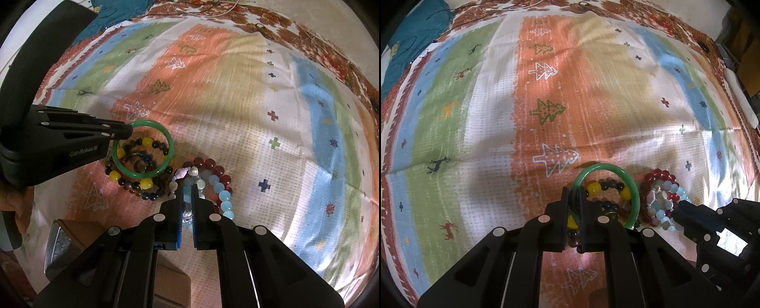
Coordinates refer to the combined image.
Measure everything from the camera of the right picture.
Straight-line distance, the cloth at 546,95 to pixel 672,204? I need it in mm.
204

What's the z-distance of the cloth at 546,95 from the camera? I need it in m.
0.17

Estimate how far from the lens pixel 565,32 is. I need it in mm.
219

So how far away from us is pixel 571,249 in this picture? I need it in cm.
12

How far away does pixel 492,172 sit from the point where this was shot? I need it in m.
0.12

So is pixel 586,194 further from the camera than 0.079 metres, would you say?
Yes.

